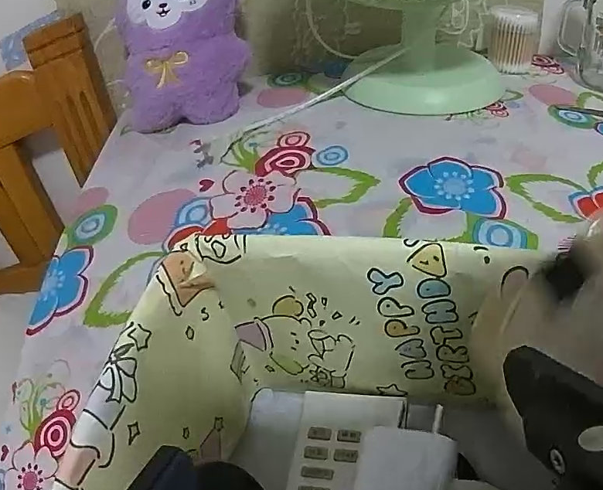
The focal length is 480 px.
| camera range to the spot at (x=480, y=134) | 385 mm |
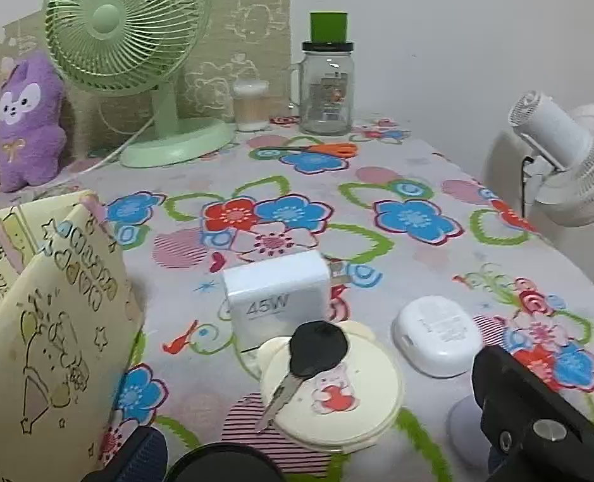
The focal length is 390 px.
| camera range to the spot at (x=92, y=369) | 161 mm |
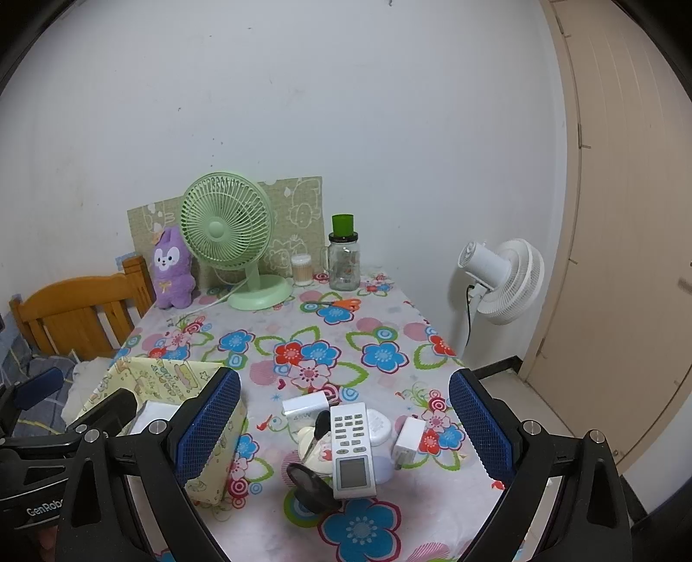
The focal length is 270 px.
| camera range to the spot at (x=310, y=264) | 691 mm |
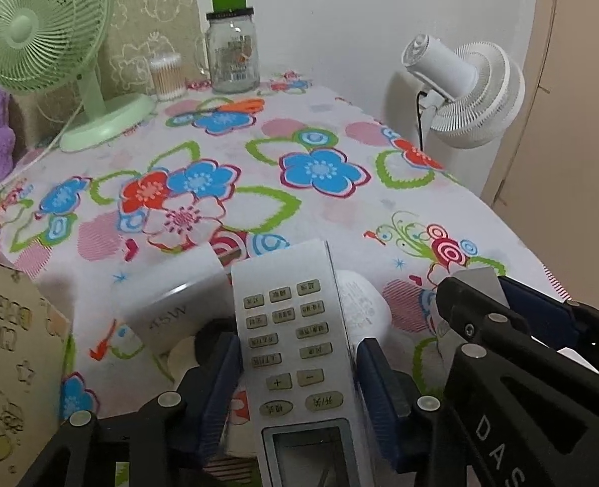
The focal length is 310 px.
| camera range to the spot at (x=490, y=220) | 233 mm |
